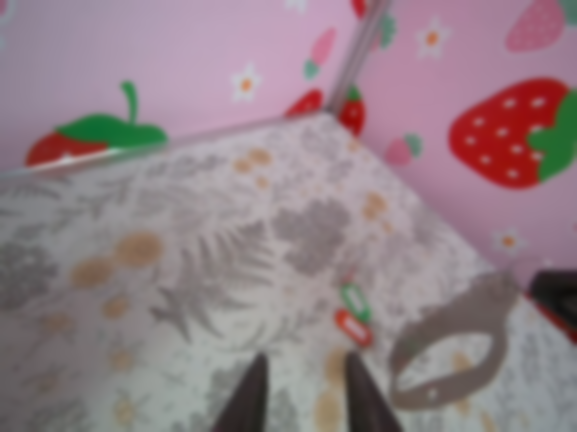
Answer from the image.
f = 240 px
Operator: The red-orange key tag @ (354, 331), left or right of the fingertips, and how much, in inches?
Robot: 2.2 inches right.
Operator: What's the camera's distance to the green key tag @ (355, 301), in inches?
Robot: About 12.1 inches.
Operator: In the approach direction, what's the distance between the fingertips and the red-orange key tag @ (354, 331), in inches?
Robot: About 5.5 inches.
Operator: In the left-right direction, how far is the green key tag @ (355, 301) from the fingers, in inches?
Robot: 2.4 inches right.
